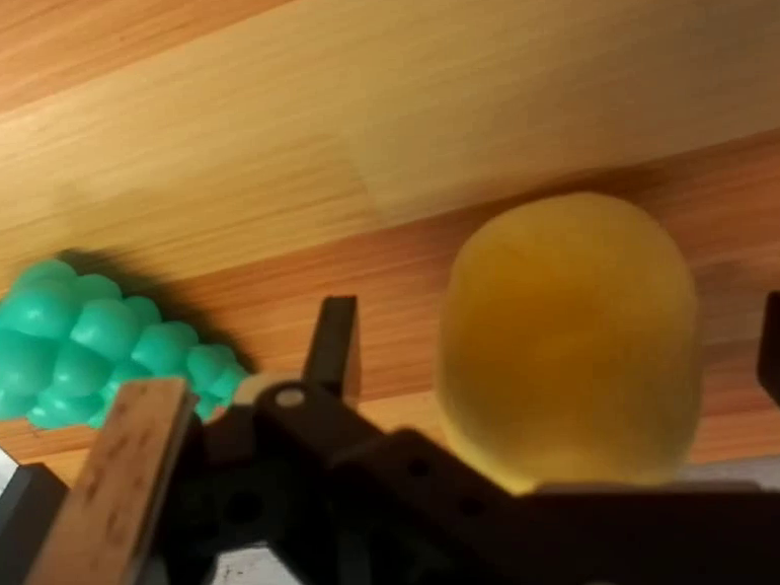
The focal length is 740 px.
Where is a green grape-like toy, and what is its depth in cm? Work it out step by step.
Position in the image: (72, 339)
Edges: (87, 275), (90, 426)
Apparent size = sqrt((90 - 87)^2 + (426 - 275)^2) = 151 px
Actual size ≈ 4.0 cm
Distance from the camera = focal length * actual size / apparent size = 740 * 4.0 / 151 = 19.6 cm
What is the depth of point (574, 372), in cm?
14.0
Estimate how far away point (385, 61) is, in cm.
16.1
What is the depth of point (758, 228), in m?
0.174
